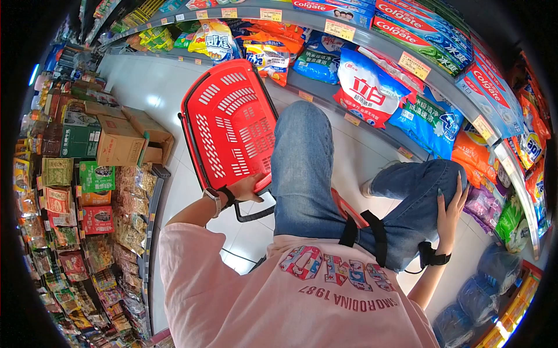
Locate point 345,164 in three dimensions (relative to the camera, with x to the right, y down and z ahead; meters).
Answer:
(0.260, -0.066, 0.762)

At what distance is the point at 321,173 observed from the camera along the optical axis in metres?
0.38

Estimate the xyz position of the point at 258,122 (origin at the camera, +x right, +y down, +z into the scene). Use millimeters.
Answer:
(-129, -260, 786)

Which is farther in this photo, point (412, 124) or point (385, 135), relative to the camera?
point (385, 135)

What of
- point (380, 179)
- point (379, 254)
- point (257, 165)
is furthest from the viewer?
point (257, 165)

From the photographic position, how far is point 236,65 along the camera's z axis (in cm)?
49.3

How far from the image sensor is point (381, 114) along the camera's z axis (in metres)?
0.53

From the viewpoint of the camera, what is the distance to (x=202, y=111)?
1.984 feet

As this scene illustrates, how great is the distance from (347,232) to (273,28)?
0.75 m

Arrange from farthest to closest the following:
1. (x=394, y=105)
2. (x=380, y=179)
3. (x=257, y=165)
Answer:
(x=257, y=165)
(x=380, y=179)
(x=394, y=105)

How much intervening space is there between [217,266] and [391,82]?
609 millimetres

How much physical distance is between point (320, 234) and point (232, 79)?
0.60 m

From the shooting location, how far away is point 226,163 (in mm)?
658

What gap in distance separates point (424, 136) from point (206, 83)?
31.49 inches

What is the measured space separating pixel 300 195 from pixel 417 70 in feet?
1.24

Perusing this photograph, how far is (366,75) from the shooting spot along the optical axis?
0.44 meters

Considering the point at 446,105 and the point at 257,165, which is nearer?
the point at 446,105

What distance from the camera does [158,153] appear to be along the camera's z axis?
3.057ft

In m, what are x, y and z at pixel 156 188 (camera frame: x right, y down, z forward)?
(-0.783, 0.058, 0.862)

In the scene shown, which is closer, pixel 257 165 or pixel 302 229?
pixel 302 229

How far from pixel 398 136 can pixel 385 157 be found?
13.1 centimetres

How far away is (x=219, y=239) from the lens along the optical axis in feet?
1.02

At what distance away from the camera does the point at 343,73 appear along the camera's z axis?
1.624ft
